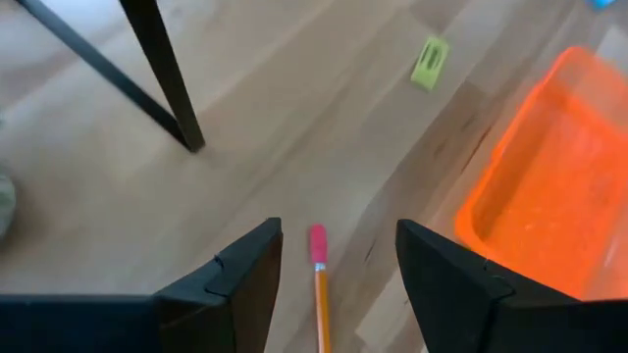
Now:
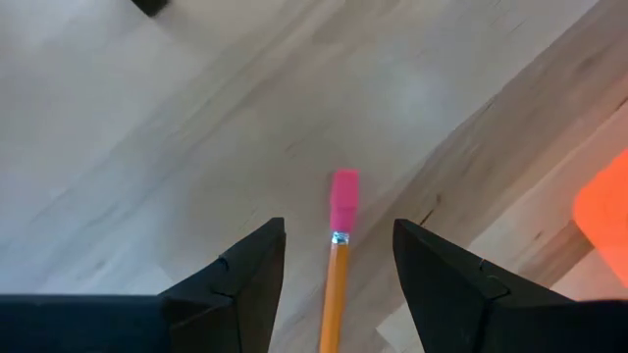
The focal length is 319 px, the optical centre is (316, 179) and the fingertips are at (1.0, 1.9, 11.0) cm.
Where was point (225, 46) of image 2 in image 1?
[238, 164]
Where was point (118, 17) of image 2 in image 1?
[173, 157]
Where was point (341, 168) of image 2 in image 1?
[315, 223]
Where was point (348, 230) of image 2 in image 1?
[324, 261]
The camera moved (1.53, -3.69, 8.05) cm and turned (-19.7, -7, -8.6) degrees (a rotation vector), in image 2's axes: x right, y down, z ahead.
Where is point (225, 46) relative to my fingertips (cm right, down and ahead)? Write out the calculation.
Same point in image 1: (238, 164)
Lens distortion: small
Without the rotation = (238, 164) rotated by (19.7, 7, 8.6) degrees = (286, 40)
Parallax in x = 286 - 225 = 61 px
Pixels from centre = 286 - 316 = -30 px
Depth = (focal length × move right - pixels from centre × move ahead) / parallax = (319 × 1.53 - (-30) × 8.05) / 61 = (488.07 - (-241.5)) / 61 = 729.57 / 61 = 12.0 cm
Right of the camera = (x - centre x) × depth / focal length = (225 - 316) × 12.0 / 319 = -3.4 cm
Down from the camera = (y - centre y) × depth / focal length = (46 - 179) × 12.0 / 319 = -5.0 cm
Offset = (right, down, depth) - fingertips = (-3.4, -5.0, 12.0) - (1.0, 1.9, 11.0) = (-4.4, -6.9, 1.0) cm
If I closed now, would that point be between the fingertips? no
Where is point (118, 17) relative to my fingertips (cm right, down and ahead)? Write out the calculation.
Same point in image 1: (173, 157)
Lens distortion: small
Without the rotation = (173, 157) rotated by (19.7, 7, 8.6) degrees = (220, 23)
Parallax in x = 220 - 118 = 102 px
Pixels from centre = 220 - 316 = -96 px
Depth = (focal length × move right - pixels from centre × move ahead) / parallax = (319 × 1.53 - (-96) × 8.05) / 102 = (488.07 - (-772.8)) / 102 = 1260.87 / 102 = 12.4 cm
Right of the camera = (x - centre x) × depth / focal length = (118 - 316) × 12.4 / 319 = -7.7 cm
Down from the camera = (y - centre y) × depth / focal length = (17 - 179) × 12.4 / 319 = -6.3 cm
Offset = (right, down, depth) - fingertips = (-7.7, -6.3, 12.4) - (1.0, 1.9, 11.0) = (-8.7, -8.2, 1.4) cm
If I closed now, would that point be between the fingertips? no
